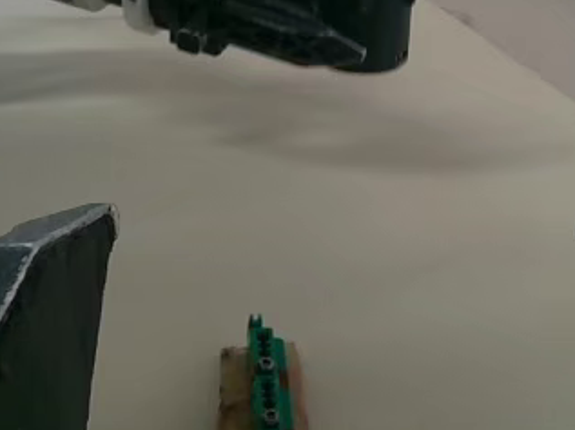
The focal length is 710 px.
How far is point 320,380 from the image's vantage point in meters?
0.25

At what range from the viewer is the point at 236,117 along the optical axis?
0.39 meters

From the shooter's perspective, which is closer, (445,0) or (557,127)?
(557,127)

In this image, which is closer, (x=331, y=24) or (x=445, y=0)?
(x=331, y=24)

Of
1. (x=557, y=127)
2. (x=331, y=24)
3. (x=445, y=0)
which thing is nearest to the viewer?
(x=331, y=24)

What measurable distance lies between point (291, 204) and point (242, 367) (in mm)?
103

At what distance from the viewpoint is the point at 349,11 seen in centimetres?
33.0

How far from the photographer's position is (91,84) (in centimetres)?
39.5

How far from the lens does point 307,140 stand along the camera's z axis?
0.38 m

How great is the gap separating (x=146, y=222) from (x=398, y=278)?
10.8cm

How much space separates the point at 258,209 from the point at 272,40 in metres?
0.08

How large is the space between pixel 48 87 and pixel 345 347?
8.97 inches

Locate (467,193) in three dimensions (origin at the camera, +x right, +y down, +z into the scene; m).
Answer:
(0.091, -0.011, 0.357)

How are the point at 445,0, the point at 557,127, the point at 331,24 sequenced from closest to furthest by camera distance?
the point at 331,24 < the point at 557,127 < the point at 445,0

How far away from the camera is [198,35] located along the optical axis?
1.143 feet

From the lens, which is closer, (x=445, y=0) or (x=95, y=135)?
(x=95, y=135)

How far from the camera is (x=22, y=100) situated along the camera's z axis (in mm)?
373

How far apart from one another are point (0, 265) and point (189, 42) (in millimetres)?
293

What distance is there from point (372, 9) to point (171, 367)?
0.607ft

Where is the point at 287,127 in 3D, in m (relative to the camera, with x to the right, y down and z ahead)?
(0.000, -0.046, 0.383)

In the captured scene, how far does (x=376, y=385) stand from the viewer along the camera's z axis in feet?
0.82

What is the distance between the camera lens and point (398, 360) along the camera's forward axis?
26.0 cm

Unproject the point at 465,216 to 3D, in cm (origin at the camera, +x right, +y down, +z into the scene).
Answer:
(8.5, 0.1, 34.0)
